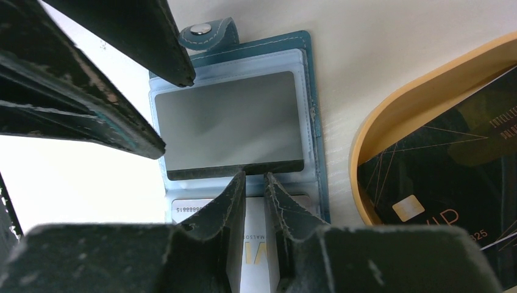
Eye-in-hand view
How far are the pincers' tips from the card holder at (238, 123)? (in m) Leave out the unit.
0.032
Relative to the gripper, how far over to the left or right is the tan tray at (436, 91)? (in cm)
right 7.6
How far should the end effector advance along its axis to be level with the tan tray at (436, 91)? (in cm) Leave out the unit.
0.5
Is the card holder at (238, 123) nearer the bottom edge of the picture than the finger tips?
no
